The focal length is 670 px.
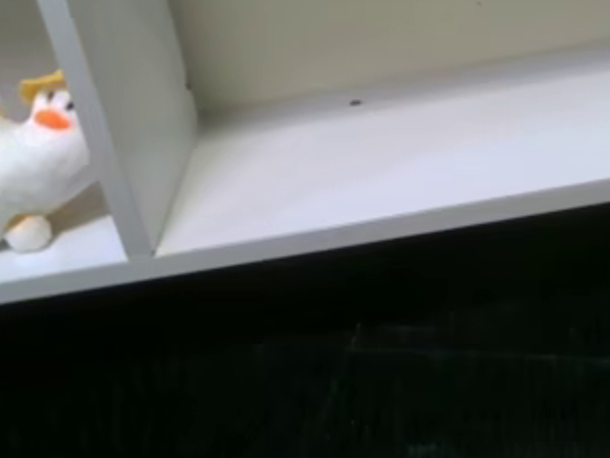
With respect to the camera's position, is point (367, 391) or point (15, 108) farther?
point (15, 108)

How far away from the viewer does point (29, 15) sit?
1.351 feet

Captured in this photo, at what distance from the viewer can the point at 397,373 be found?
1.141 ft

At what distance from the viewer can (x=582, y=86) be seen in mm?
409

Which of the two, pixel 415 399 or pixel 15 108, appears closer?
pixel 415 399

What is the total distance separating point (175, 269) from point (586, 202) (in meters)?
0.198

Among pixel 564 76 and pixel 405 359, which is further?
pixel 564 76

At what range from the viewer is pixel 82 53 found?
0.900 feet

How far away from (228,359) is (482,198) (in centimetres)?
17.1

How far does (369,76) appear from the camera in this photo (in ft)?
1.546

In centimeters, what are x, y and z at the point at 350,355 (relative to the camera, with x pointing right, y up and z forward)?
(2.5, -6.8, 36.6)

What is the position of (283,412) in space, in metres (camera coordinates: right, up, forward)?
(-0.010, -0.092, 0.341)

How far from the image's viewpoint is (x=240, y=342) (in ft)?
1.292

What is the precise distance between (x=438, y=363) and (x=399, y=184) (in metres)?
0.095

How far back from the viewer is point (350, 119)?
1.409 feet

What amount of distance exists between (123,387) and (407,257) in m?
0.189

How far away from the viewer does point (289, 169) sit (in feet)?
1.237

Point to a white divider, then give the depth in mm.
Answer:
(94,27), 291 mm
